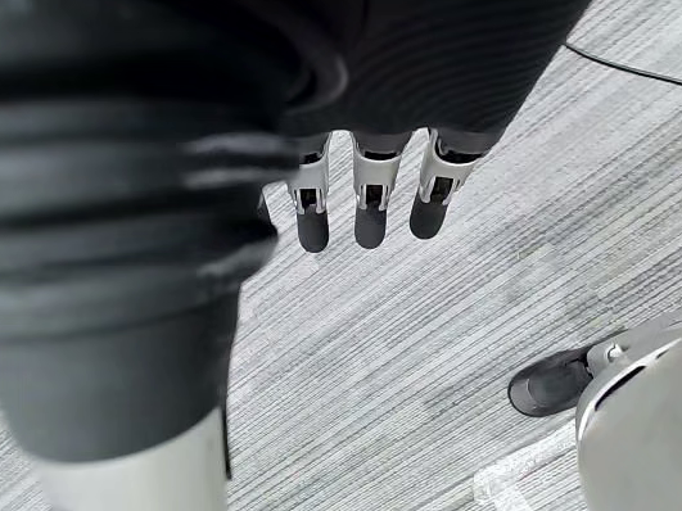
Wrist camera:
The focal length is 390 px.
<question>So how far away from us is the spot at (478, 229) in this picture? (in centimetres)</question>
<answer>54.8 centimetres</answer>
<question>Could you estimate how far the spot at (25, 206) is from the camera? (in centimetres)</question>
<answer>4.5 centimetres</answer>
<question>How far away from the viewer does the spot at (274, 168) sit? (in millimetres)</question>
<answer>64 millimetres</answer>
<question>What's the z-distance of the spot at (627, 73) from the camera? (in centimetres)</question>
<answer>50.2 centimetres</answer>
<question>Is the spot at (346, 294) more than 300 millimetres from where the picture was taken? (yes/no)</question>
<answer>yes</answer>
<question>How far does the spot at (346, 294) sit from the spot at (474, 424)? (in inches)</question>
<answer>10.2 inches</answer>
